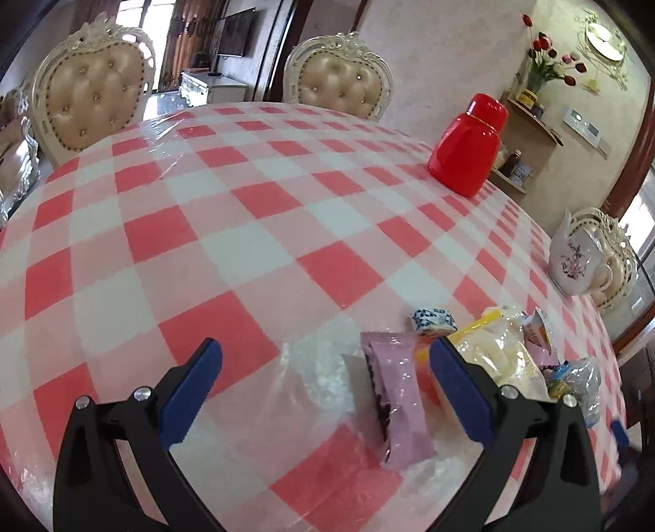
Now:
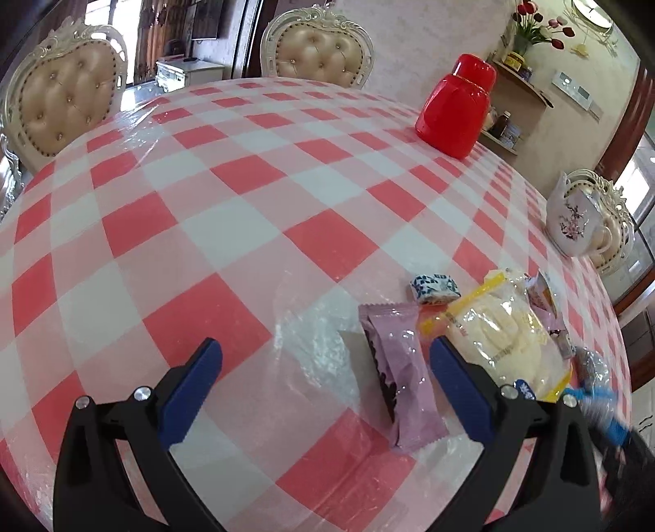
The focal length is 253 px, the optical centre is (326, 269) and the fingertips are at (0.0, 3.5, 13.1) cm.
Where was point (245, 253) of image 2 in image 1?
[260, 275]
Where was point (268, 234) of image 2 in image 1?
[282, 260]
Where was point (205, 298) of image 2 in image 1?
[219, 313]
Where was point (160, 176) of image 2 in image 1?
[183, 191]
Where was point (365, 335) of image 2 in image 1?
[365, 359]
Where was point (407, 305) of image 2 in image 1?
[406, 335]
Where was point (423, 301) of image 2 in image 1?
[421, 333]
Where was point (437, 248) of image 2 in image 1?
[439, 284]
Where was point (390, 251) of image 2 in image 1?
[394, 284]
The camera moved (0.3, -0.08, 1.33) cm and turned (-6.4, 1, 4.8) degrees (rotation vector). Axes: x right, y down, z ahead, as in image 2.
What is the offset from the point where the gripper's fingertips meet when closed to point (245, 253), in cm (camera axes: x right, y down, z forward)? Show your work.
In image 1: (260, 275)
Lens distortion: small
Corrected for the turn = (260, 275) rotated by (6.4, -1, -4.8) degrees = (255, 252)
Parallax in x = 255 - 245 = 10 px
Pixels from centre = 255 - 326 = -71 px
Depth = (focal length × move right - pixels from centre × move ahead) / parallax = (253 × 0.3 - (-71) × 1.33) / 10 = (75.9 - (-94.43)) / 10 = 170.33 / 10 = 17.0 cm
Right of the camera ≈ -5.6 cm
Down from the camera ≈ -1.1 cm
Offset = (right, down, depth) - fingertips = (-5.6, -1.1, 17.0) - (0.0, 3.5, 13.1) = (-5.6, -4.6, 3.9) cm
Between the fingers? no
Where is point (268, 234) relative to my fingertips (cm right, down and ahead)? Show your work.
In image 1: (282, 260)
Lens distortion: small
Corrected for the turn = (282, 260) rotated by (6.4, -1, -4.8) degrees = (275, 235)
Parallax in x = 275 - 268 = 7 px, too small to triangulate
Depth ≈ 17.9 cm
Right of the camera = (x - centre x) × depth / focal length = (268 - 326) × 17.9 / 253 = -4.1 cm
Down from the camera = (y - centre y) × depth / focal length = (234 - 269) × 17.9 / 253 = -2.5 cm
Offset = (right, down, depth) - fingertips = (-4.1, -2.5, 17.9) - (0.0, 3.5, 13.1) = (-4.1, -6.0, 4.8) cm
Between the fingers? no
